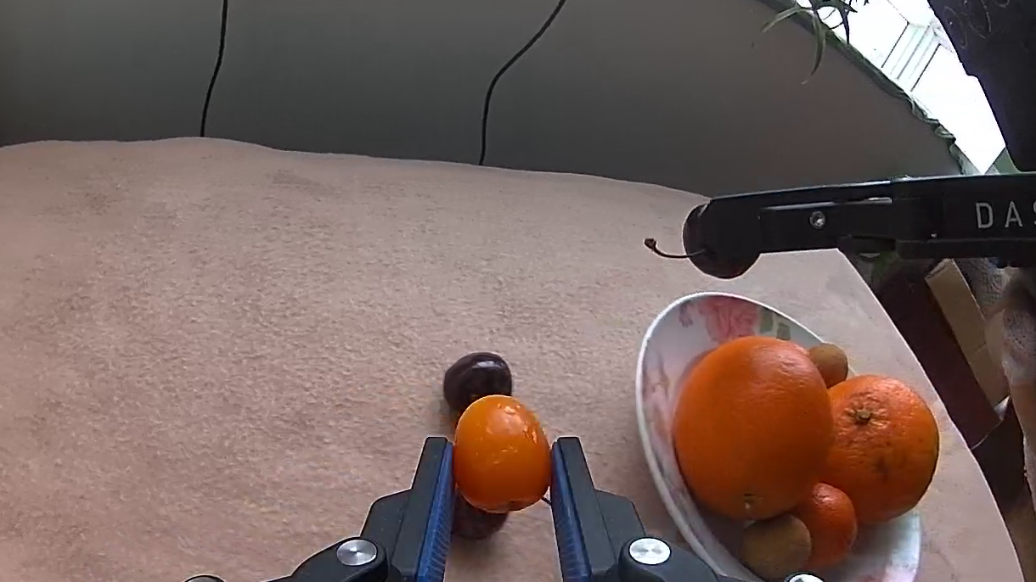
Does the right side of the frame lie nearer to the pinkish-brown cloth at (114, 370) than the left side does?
No
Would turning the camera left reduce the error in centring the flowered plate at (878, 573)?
No
